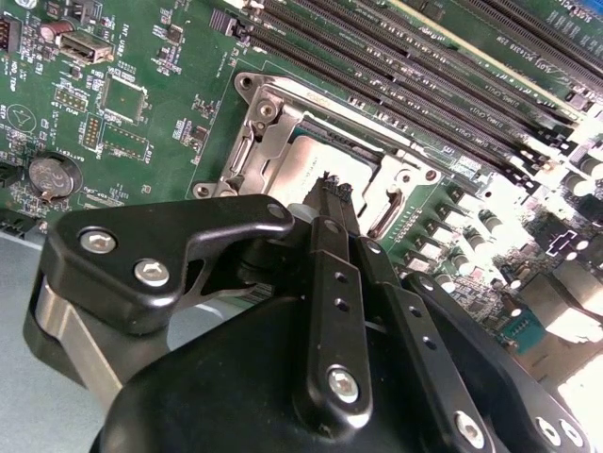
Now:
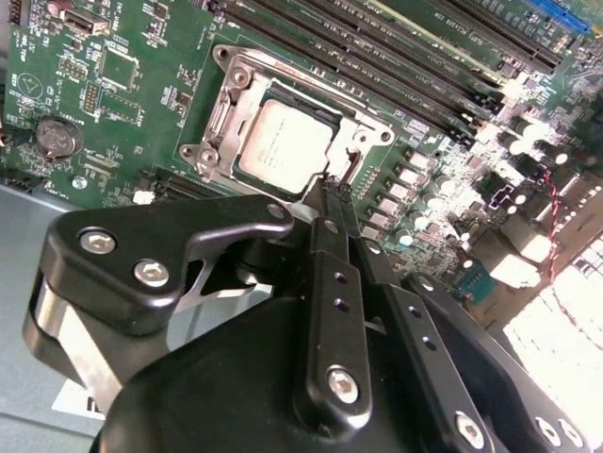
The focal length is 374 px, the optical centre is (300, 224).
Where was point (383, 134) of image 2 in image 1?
[429, 173]
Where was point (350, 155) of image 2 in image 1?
[390, 196]
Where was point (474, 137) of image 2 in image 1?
[532, 176]
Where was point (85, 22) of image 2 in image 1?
[85, 48]
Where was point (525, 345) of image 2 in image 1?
[589, 413]
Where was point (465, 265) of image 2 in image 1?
[513, 314]
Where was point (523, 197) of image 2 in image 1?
[585, 243]
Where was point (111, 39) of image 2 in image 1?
[116, 66]
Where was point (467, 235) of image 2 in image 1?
[518, 283]
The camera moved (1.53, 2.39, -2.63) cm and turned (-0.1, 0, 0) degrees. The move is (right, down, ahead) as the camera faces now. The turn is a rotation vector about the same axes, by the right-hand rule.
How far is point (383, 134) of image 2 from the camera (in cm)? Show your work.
Match in image 1: (429, 173)
Lens distortion: small
Corrected for the turn = (429, 173) rotated by (0.1, 0, 0) degrees = (429, 172)
Shift in x = 429 - 383 = 46 px
Pixels from centre = 429 - 300 = 129 px
Depth = (focal length * move right - pixels from centre * move ahead) / shift = (374 * 1.53 - 129 * (-2.63)) / 46 = (572.22 - (-339.27)) / 46 = 911.49 / 46 = 19.8 cm
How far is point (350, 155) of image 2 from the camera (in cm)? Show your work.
Match in image 1: (390, 196)
Lens distortion: small
Corrected for the turn = (390, 196) rotated by (0.1, 0, 0) degrees = (390, 195)
Shift in x = 390 - 350 = 40 px
Pixels from centre = 390 - 300 = 90 px
Depth = (focal length * move right - pixels from centre * move ahead) / shift = (374 * 1.53 - 90 * (-2.63)) / 40 = (572.22 - (-236.7)) / 40 = 808.92 / 40 = 20.2 cm
